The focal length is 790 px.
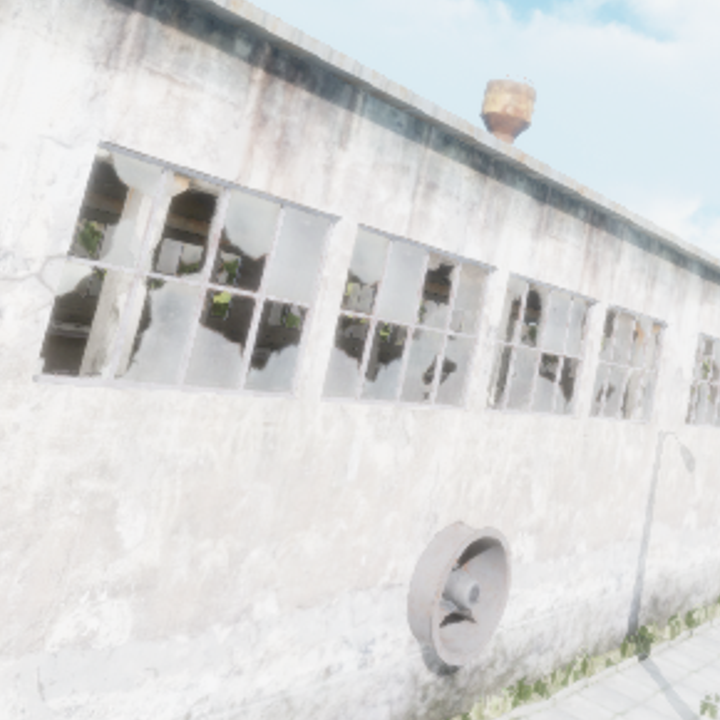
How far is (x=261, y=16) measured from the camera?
9.27 meters

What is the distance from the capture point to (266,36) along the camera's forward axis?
9.62 meters

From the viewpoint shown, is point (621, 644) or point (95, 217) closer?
point (621, 644)

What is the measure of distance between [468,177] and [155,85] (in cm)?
599

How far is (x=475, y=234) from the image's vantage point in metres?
13.7

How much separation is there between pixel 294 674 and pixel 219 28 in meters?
8.98

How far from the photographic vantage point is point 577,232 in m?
16.1

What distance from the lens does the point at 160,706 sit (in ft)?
36.3

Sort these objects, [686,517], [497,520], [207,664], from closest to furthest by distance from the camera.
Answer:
[207,664] < [497,520] < [686,517]

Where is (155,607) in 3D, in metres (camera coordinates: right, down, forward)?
(-2.34, 2.79, 10.67)

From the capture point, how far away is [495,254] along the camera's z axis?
46.7ft

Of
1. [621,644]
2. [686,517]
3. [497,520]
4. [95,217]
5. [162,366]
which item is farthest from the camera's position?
[162,366]

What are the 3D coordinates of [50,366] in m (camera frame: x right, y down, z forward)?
(-10.08, -0.13, 28.55)

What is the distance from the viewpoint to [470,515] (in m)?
15.1

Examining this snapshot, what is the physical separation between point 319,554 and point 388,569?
1.69m

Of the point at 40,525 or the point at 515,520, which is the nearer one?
the point at 40,525

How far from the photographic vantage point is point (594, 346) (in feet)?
57.3

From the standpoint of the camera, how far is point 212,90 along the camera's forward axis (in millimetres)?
9545

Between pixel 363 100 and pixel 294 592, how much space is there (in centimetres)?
707

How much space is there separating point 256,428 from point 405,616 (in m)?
4.99

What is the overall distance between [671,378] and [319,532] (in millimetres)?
12296

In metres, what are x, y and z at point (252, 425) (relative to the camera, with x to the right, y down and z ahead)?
(-1.35, 0.75, 11.11)

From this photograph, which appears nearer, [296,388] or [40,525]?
[40,525]
